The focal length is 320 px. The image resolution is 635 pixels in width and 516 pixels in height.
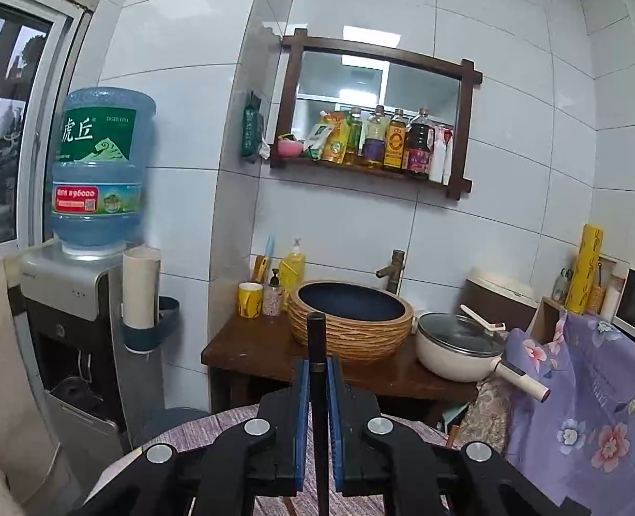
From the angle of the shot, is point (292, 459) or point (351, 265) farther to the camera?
point (351, 265)

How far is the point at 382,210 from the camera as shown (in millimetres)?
1144

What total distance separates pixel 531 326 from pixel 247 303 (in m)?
1.219

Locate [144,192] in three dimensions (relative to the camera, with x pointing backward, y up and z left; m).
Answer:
(-0.779, 0.191, 0.481)

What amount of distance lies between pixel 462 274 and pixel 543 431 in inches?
26.77

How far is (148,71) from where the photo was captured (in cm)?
70.9

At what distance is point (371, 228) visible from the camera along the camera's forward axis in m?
1.158

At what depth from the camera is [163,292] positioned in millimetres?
831

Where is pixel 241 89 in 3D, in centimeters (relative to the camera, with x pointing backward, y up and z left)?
(-77.6, 47.1, 20.8)

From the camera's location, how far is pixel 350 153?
3.425 feet

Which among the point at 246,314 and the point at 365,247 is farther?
the point at 365,247

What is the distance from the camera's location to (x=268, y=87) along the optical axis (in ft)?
3.310

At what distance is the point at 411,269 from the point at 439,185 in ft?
1.099

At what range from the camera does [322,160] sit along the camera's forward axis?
1038mm

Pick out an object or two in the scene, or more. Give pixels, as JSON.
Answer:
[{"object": "thin black chopstick", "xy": [320, 454]}]

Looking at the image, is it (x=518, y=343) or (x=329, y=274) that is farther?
(x=329, y=274)

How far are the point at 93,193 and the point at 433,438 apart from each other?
0.904m

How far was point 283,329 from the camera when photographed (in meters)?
1.002
